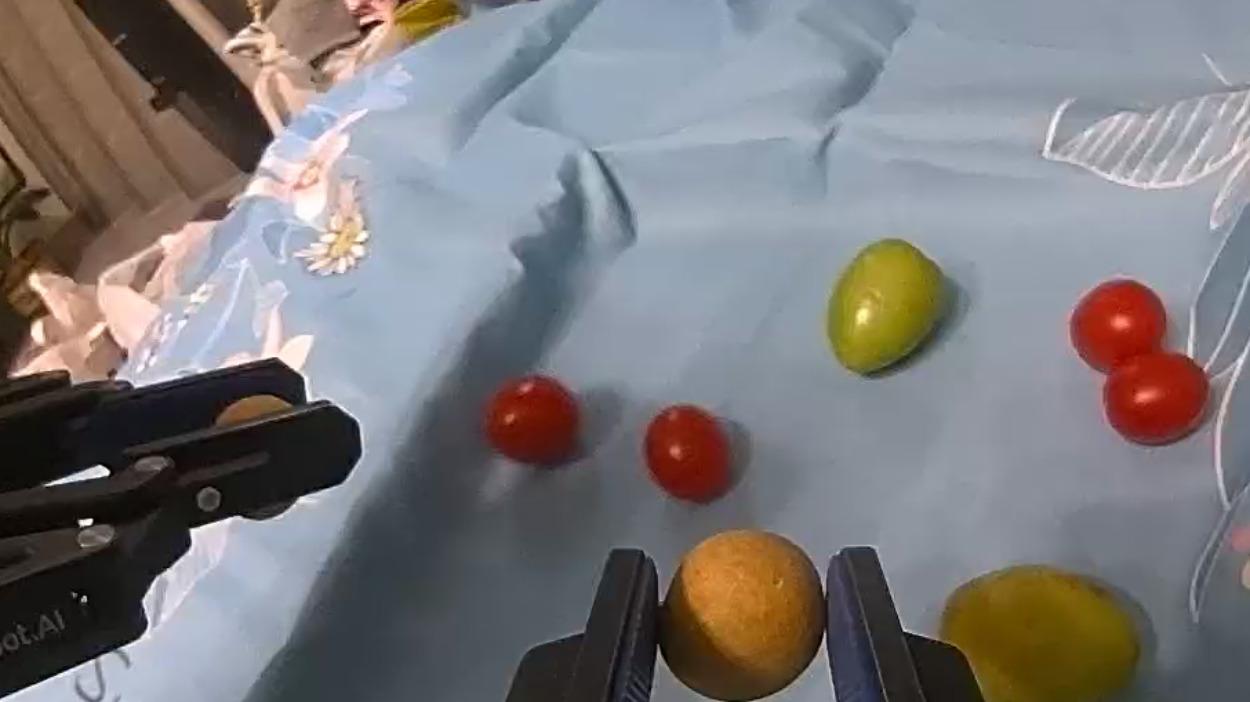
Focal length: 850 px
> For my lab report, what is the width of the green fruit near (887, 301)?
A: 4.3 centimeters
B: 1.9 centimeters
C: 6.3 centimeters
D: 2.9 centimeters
A: 4.3 centimeters
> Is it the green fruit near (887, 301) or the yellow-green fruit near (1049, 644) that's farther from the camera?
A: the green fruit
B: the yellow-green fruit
A: the green fruit
